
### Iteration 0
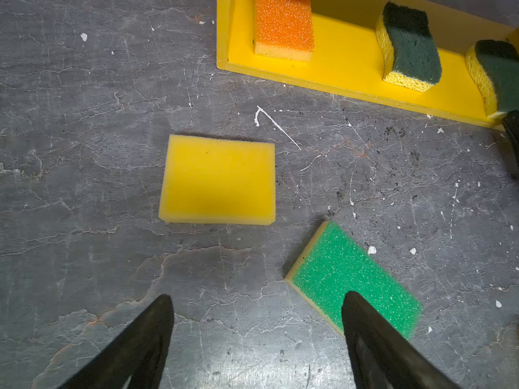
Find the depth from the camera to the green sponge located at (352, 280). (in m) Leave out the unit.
0.21
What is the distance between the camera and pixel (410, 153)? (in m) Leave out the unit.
0.28
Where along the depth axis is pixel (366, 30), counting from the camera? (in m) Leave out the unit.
0.30

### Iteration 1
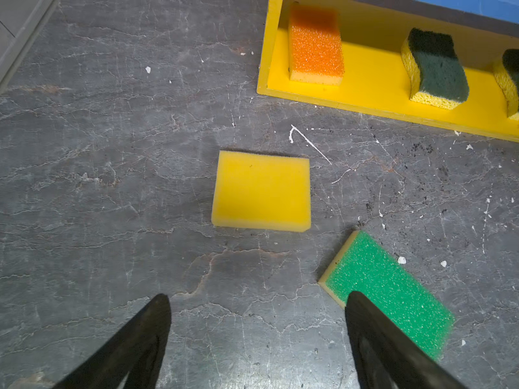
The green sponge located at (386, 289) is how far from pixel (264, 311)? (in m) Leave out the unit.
0.12
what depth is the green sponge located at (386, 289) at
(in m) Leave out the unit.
0.22
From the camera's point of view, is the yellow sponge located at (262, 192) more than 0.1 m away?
Yes.
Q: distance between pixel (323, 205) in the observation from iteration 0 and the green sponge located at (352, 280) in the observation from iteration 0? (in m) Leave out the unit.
0.07

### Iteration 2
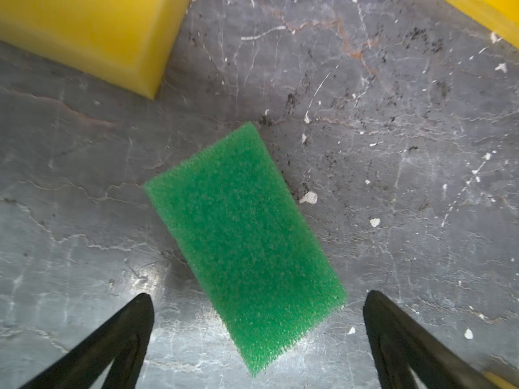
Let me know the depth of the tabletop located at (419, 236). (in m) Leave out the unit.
0.16
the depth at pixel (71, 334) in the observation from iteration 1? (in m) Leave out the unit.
0.20
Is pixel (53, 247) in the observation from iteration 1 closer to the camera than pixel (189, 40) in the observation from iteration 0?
Yes.
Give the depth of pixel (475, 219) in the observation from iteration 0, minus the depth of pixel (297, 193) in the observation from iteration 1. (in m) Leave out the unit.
0.05
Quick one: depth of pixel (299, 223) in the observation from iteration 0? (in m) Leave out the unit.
0.23
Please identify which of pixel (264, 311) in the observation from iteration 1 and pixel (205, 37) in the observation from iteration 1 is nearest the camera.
pixel (264, 311) in the observation from iteration 1
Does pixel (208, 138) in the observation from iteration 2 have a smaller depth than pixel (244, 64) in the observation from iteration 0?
Yes.
